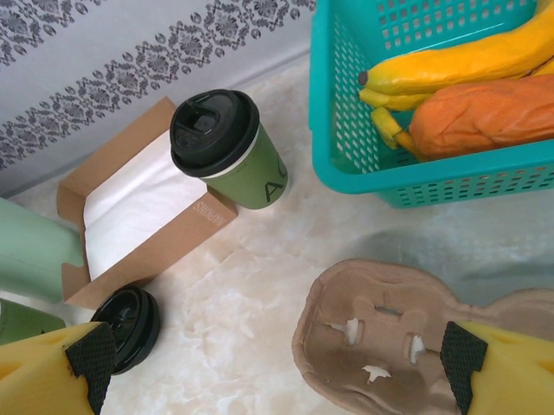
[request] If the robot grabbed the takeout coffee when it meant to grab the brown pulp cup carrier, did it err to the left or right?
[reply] left
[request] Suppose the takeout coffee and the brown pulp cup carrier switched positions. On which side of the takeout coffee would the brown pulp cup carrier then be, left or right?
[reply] left
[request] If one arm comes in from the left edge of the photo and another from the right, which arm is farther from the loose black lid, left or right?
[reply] right
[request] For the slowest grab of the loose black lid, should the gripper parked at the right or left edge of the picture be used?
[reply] right
